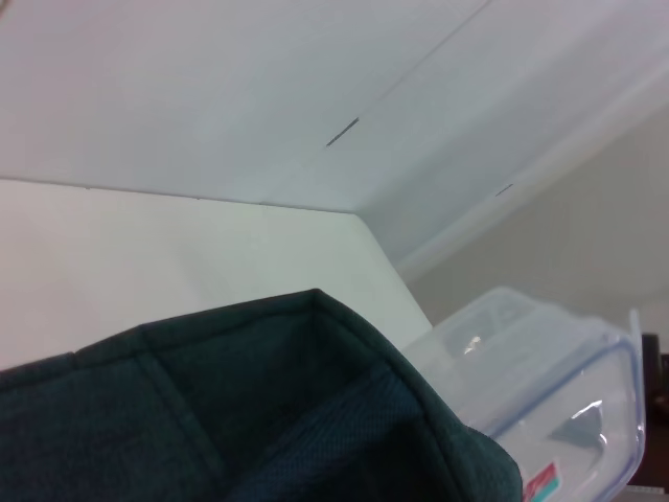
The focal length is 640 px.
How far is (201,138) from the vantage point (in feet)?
1.706

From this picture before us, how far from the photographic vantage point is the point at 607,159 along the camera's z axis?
4.360 feet

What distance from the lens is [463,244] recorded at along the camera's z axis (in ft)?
4.770

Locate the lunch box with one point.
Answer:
[554, 409]

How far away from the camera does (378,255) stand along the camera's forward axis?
35.71 inches

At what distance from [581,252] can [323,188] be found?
825 millimetres

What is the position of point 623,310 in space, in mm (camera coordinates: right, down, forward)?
(624, 119, 1359)

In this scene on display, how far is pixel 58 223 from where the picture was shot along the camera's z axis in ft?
1.489

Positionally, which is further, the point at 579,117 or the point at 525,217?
the point at 525,217

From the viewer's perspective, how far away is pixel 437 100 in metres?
0.689

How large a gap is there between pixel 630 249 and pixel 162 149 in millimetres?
1129

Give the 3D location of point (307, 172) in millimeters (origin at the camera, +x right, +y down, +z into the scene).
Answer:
(-22, -89, 691)

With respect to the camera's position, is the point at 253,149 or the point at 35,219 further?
the point at 253,149

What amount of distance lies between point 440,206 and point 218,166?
23.51 inches

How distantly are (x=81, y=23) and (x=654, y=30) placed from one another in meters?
0.744

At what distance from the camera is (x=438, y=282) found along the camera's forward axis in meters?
1.504

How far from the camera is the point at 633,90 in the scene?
1042 millimetres

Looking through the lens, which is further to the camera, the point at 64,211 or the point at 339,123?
the point at 339,123
